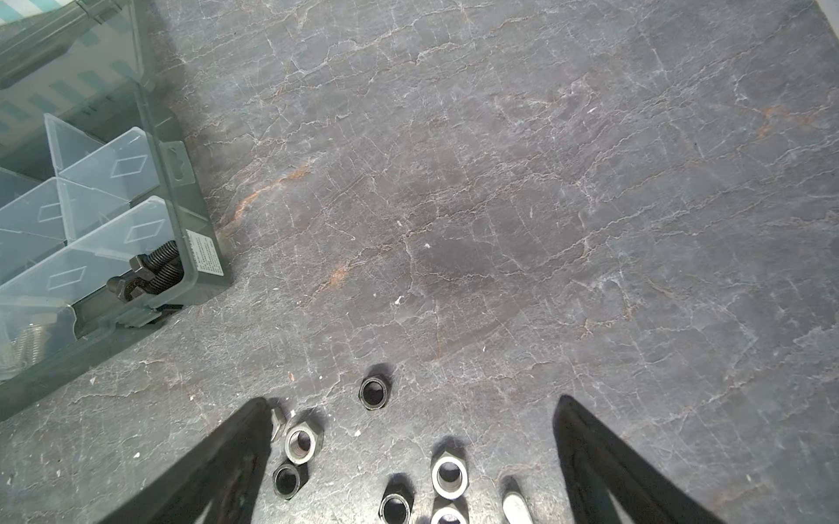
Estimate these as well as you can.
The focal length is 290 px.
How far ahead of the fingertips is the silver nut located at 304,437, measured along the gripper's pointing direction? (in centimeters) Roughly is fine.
7 cm.
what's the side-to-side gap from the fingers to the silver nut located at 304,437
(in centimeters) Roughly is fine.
Left: 8 cm.
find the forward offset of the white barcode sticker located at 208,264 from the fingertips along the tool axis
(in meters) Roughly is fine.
0.14 m.
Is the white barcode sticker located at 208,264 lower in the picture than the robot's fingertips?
No.
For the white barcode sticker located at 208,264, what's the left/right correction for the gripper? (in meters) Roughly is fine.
Left: 0.16 m.
